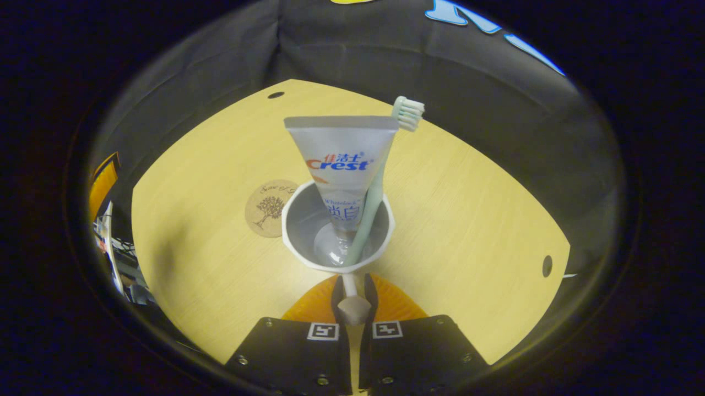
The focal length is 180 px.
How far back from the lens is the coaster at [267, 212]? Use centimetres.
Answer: about 23.6 centimetres
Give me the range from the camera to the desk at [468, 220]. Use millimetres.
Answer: about 230 millimetres
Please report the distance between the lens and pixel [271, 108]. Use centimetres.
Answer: about 38.6 centimetres
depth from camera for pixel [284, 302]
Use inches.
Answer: about 7.0 inches
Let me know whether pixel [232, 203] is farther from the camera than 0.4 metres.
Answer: no
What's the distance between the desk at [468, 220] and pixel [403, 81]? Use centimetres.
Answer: about 43.2 centimetres
